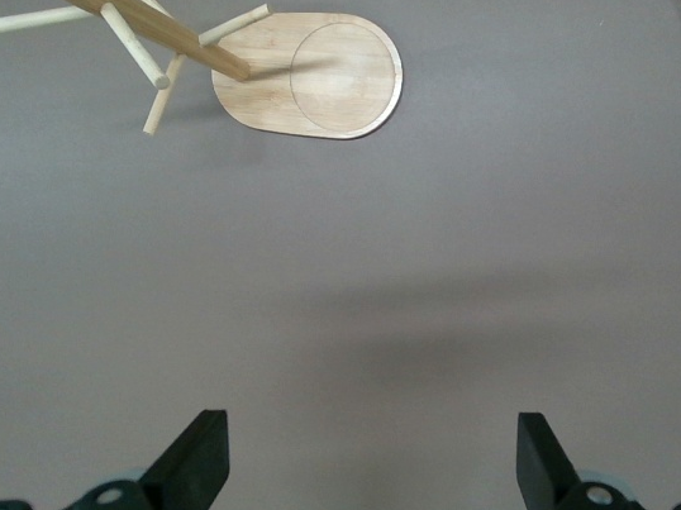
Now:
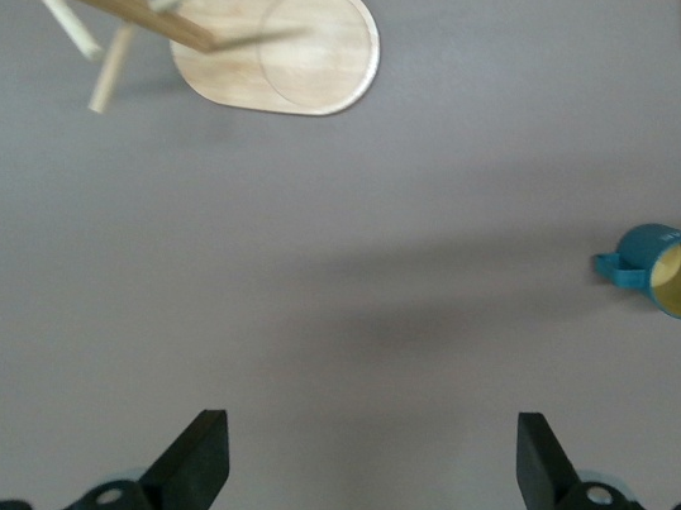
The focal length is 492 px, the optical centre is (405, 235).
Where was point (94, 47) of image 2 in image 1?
[160, 77]
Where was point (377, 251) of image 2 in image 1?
[398, 267]
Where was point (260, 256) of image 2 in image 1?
[287, 270]
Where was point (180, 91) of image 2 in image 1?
[218, 116]
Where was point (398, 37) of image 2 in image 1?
[420, 67]
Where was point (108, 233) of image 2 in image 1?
[145, 247]
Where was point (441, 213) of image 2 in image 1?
[459, 231]
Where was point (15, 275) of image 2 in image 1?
[59, 286]
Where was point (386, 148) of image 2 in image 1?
[408, 170]
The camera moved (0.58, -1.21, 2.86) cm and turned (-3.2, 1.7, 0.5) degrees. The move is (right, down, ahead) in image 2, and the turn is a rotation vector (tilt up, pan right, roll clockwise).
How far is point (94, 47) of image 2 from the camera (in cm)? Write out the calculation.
In image 1: (160, 77)
Lens distortion: small
With the camera's turn undone = (160, 77) rotated by (3.2, -1.7, -0.5) degrees = (135, 46)
Shift in x = 135 − 94 = 41 px
Pixels from centre = 135 − 405 = -270 px
Depth = (focal length × move right − pixels from centre × move ahead) ÷ shift = (492 × 0.58 − (-270) × 2.86) ÷ 41 = (285.36 − (-772.2)) ÷ 41 = 1057.56 ÷ 41 = 25.8 cm
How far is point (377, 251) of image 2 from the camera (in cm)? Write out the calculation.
In image 1: (398, 267)
Lens distortion: small
With the camera's turn undone = (398, 267) rotated by (3.2, -1.7, -0.5) degrees = (384, 240)
Shift in y = 240 − 251 = -11 px
Pixels from centre = 240 − 235 = 5 px
Depth = (focal length × move down − pixels from centre × move ahead) ÷ shift = (492 × (-1.21) − 5 × 2.86) ÷ (-11) = (-595.32 − 14.3) ÷ (-11) = -609.62 ÷ (-11) = 55.4 cm
